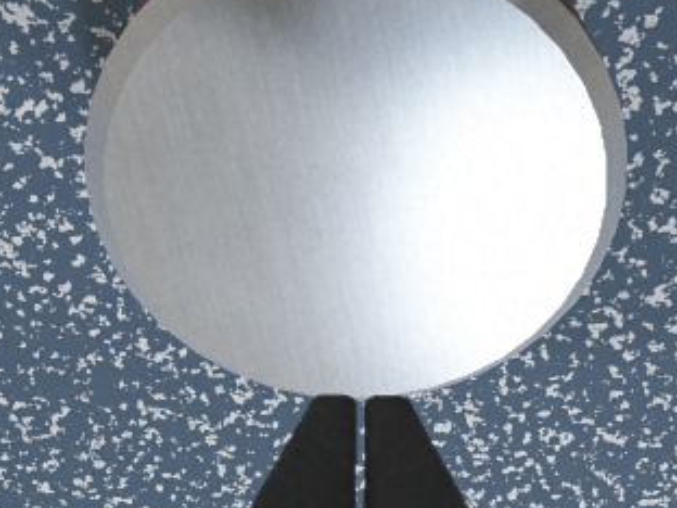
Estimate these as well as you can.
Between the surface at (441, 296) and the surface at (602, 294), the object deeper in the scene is the surface at (602, 294).
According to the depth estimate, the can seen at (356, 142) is 6 in from the camera.
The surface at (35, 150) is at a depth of 8 in.
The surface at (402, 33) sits 6 in from the camera.
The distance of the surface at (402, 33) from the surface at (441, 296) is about 2 in.
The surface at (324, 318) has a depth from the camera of 7 in.
